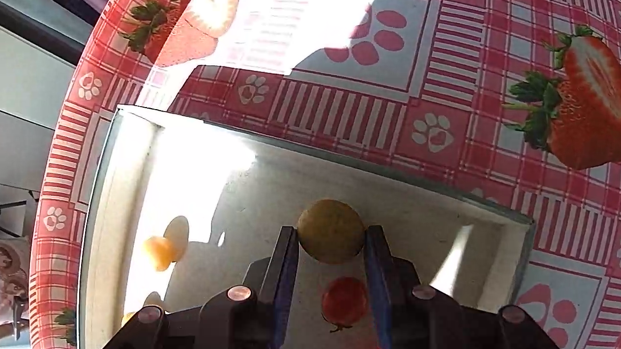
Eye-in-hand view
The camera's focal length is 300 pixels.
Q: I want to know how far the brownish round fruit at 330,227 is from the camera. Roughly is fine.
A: 11 centimetres
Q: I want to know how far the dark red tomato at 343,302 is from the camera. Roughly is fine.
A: 11 centimetres
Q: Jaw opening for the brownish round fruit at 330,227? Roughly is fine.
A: 3 centimetres
